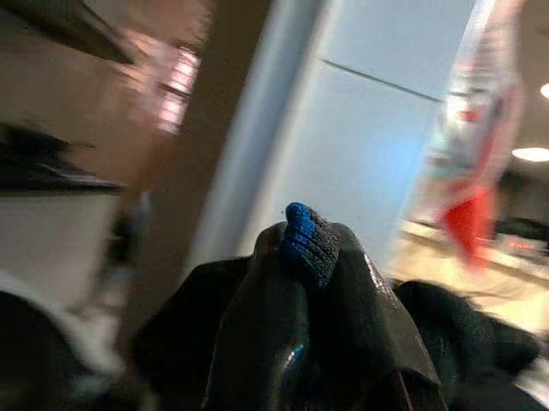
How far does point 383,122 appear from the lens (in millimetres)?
326

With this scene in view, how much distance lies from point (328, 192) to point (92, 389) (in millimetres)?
242

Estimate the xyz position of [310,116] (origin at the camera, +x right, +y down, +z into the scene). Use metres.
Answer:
(0.031, -0.083, 0.317)

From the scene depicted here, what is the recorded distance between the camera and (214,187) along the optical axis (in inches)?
12.64

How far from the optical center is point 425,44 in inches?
12.45

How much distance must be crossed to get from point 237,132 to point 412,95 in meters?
0.166

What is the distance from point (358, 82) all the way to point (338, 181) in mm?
92

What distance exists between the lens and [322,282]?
0.064m

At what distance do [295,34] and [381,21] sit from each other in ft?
0.265

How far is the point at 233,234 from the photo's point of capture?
0.322 metres

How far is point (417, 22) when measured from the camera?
0.314m

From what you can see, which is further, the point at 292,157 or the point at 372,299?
the point at 292,157

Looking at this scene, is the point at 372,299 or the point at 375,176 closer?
the point at 372,299

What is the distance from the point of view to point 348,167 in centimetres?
33.2

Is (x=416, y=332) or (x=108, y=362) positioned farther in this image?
(x=108, y=362)

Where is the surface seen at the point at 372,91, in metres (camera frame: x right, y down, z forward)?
(0.088, -0.108, 0.319)

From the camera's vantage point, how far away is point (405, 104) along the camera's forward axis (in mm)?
324

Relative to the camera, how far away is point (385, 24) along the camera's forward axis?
1.020 feet

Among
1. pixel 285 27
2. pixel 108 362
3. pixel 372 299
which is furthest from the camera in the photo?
pixel 285 27

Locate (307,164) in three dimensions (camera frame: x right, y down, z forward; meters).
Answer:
(0.029, -0.040, 0.327)

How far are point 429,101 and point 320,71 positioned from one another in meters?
0.107

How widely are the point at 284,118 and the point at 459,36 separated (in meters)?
0.180

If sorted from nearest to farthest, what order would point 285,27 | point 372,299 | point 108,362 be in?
point 372,299 → point 108,362 → point 285,27
